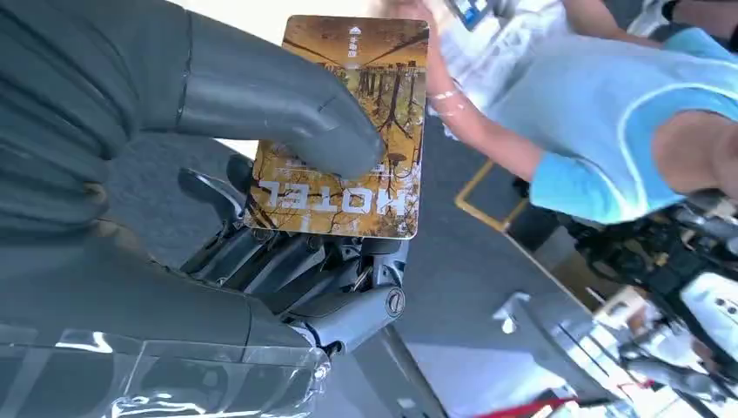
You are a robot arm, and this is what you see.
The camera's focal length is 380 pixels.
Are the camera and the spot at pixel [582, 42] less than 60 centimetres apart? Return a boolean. False
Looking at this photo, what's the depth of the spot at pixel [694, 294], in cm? I'd estimate 151.7 centimetres.
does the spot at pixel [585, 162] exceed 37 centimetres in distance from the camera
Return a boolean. True
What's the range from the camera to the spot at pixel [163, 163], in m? That's 1.252 metres.
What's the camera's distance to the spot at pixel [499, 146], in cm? The camera is 72.3 centimetres from the spot at pixel [499, 146].
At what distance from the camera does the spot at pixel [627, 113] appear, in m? Maybe 0.653 metres.
